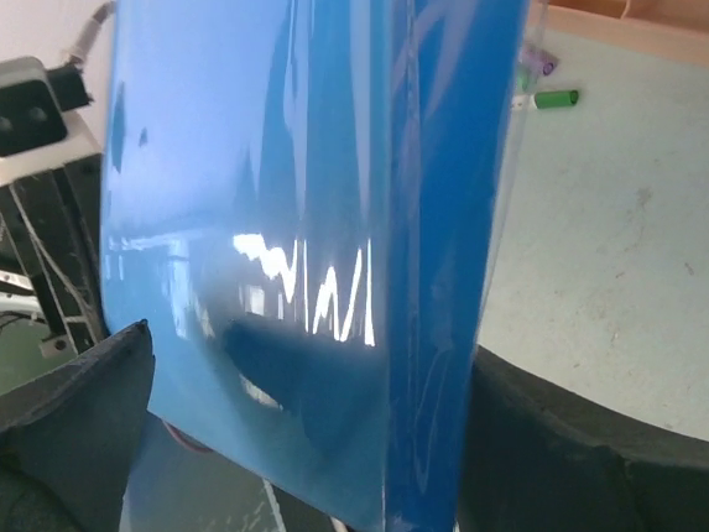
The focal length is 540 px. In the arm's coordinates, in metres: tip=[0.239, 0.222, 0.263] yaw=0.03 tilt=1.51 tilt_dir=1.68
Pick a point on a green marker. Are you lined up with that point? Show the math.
Green marker: pixel (553, 99)
Spot straight below the gripper: (288, 330)
Error right in the image ≈ 0.010 m
Error up in the image ≈ 0.261 m
Image right, in the arm's axes = (cos(yaw), sin(yaw)) = (cos(0.03), sin(0.03)) = (1.000, 0.030)
Image up, in the arm's axes = (-sin(yaw), cos(yaw)) = (-0.030, 1.000)
Move = error right × image right + error up × image up = 0.010 × (1.000, 0.030) + 0.261 × (-0.030, 1.000) = (0.002, 0.261) m
Goal = tip + move = (0.239, 0.222) + (0.002, 0.261) = (0.241, 0.483) m
Distance to move = √(0.002² + 0.261²) = 0.261 m
Lined up (within 0.02 m)? 0.261 ≥ 0.02, so no
